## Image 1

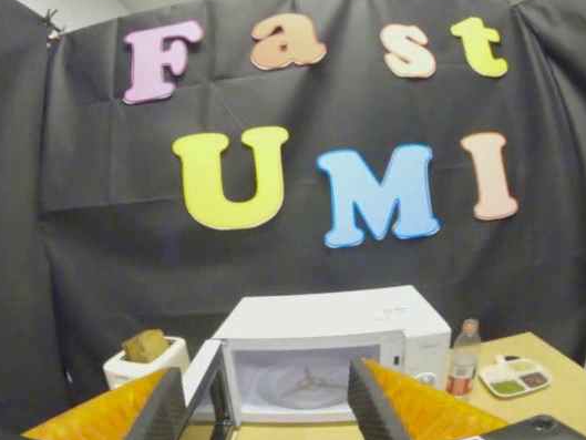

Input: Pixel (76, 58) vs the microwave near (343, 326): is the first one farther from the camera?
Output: Yes.
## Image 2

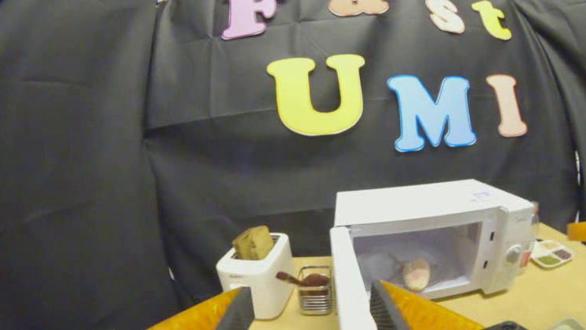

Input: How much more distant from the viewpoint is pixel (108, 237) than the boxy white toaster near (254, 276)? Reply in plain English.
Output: Around 13.7cm, I think.
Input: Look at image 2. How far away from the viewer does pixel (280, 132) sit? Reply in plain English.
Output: 87.3cm or so.
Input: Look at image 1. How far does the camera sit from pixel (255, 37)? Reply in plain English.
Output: I'd estimate 111.5cm.
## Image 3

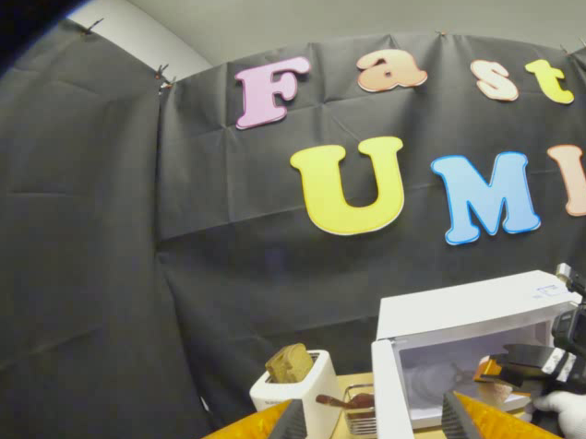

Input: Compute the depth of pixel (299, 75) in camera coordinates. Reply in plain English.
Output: Pixel (299, 75) sits about 107.5cm away.
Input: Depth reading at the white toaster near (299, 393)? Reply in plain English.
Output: The white toaster near (299, 393) sits about 44.6cm away.
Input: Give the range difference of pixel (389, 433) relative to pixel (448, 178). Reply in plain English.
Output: -67.1cm, approximately.
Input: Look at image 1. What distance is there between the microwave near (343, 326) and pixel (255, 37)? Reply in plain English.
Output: roughly 110.7cm
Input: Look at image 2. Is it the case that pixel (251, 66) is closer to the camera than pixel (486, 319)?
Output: No.
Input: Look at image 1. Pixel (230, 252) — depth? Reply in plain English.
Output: It's roughly 104.7cm from the lens.
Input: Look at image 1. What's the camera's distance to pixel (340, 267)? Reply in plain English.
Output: Its depth is about 107.4cm.
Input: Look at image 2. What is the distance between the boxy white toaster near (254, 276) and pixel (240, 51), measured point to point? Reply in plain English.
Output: 89.6cm
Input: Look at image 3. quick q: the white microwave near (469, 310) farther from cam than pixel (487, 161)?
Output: No.
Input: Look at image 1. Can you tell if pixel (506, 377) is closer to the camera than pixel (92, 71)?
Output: Yes.
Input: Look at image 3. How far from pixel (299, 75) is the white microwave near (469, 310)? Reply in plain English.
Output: Close to 110.9cm.
